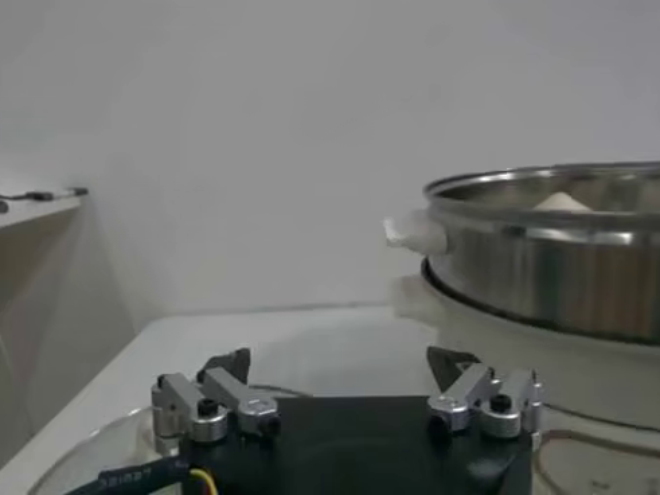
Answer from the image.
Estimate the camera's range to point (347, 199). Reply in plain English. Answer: About 69.1cm from the camera.
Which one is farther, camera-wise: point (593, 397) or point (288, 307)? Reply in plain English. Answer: The farther one is point (288, 307).
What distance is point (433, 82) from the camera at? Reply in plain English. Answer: About 64.4cm.
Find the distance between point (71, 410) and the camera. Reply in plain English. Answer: Maybe 48.4cm.
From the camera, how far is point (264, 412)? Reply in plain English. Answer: 15.8cm or so.
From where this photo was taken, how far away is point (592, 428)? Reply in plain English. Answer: Depth: 27.4cm.
